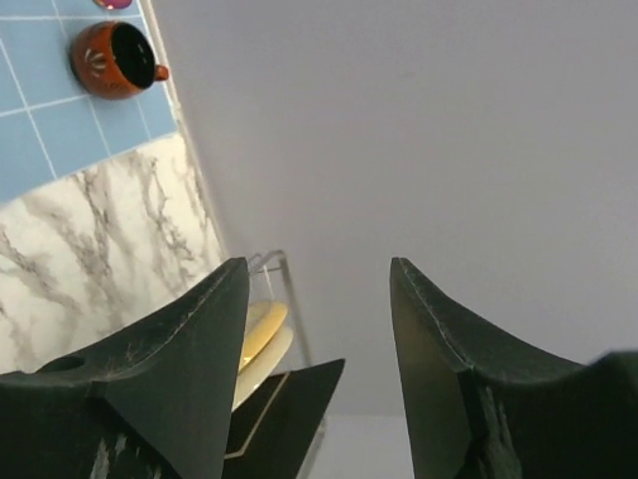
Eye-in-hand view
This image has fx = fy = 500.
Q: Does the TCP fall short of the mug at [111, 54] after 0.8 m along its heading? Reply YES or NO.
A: NO
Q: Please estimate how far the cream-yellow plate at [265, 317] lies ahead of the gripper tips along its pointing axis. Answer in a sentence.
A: The fingertips would draw even with the cream-yellow plate at [265, 317] after a forward move of 0.127 m.
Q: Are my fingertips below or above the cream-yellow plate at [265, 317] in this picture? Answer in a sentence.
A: The fingertips appear above the cream-yellow plate at [265, 317] in the picture.
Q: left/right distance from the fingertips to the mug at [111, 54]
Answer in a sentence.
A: I need to move sideways to line up with the mug at [111, 54], and the move is 0.221 m left.
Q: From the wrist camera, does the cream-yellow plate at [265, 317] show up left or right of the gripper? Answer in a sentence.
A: With respect to the fingers, the cream-yellow plate at [265, 317] is located on the left.
